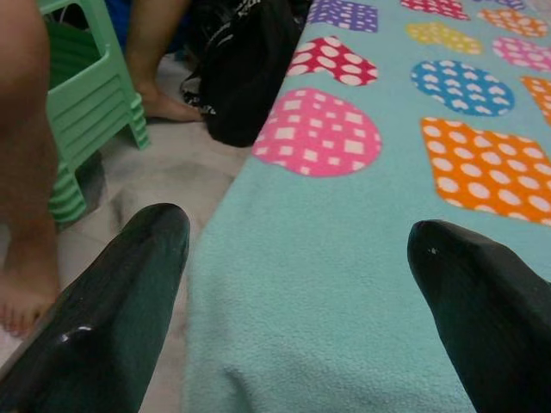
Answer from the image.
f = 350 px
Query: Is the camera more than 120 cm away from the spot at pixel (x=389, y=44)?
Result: no
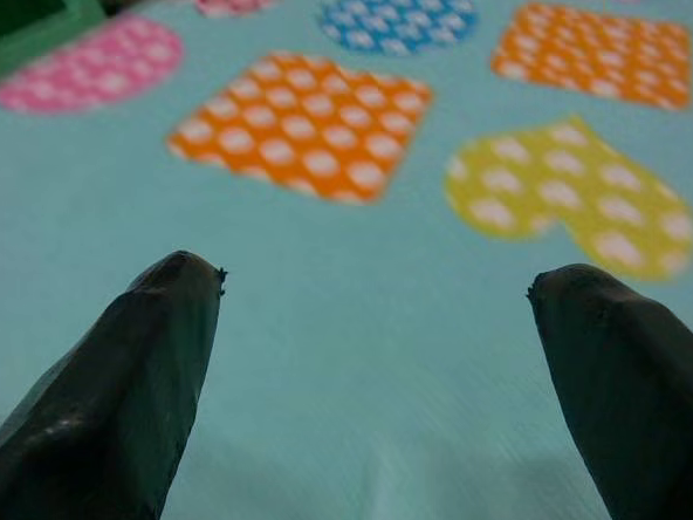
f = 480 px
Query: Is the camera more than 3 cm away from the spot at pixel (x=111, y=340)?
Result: yes
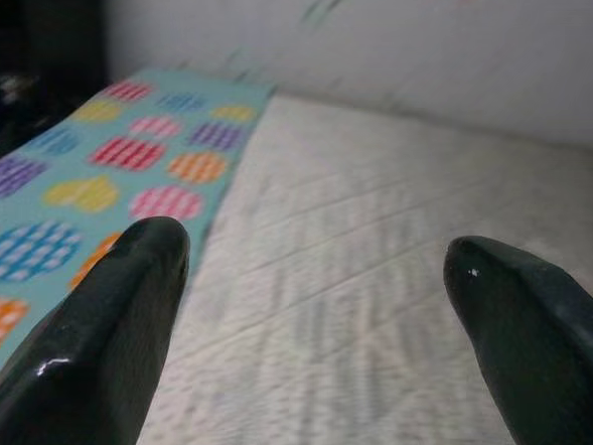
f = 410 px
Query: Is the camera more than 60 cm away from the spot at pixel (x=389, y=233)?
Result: yes
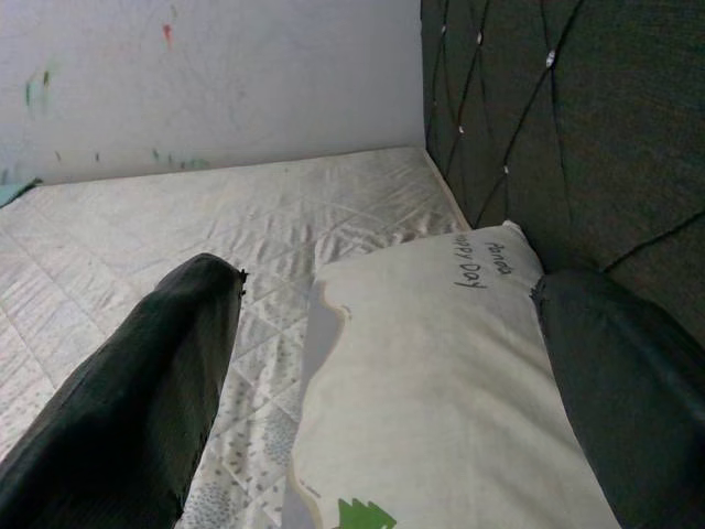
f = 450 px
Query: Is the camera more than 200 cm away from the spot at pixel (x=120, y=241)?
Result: no
